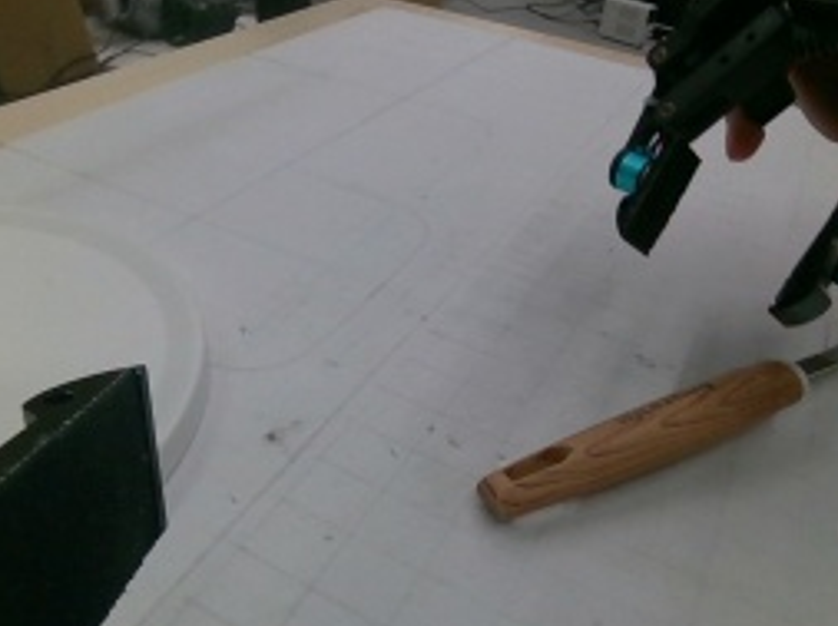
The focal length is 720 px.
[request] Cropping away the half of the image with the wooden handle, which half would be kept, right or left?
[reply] left
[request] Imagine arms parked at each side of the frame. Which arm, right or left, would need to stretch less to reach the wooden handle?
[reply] right
